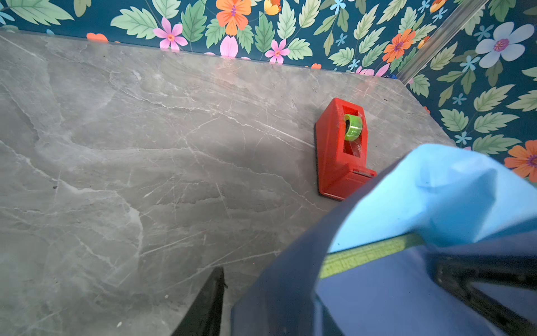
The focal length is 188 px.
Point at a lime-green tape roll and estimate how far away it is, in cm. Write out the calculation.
Location: (353, 128)
Edges: (353, 115), (354, 140)
Size in the image = sqrt((354 - 353)^2 + (140 - 115)^2) = 25 px
Real size ≈ 3.7 cm
Distance = focal length * real size / size in the image = 188 * 3.7 / 25 = 27.8 cm
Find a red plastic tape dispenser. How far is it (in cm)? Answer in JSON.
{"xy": [334, 162], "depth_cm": 27.7}
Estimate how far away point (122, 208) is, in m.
0.215
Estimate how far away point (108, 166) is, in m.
0.234
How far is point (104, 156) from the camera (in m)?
0.240
